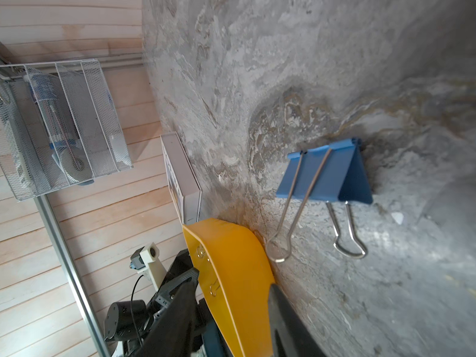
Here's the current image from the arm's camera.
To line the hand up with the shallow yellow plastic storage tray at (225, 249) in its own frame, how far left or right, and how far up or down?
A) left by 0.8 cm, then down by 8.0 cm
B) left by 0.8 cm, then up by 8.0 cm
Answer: A) left by 0.8 cm, then down by 8.0 cm
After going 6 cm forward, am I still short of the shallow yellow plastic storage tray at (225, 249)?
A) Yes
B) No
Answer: A) Yes
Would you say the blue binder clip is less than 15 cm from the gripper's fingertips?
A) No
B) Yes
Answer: B) Yes
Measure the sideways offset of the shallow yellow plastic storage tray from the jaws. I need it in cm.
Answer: Left by 0.8 cm
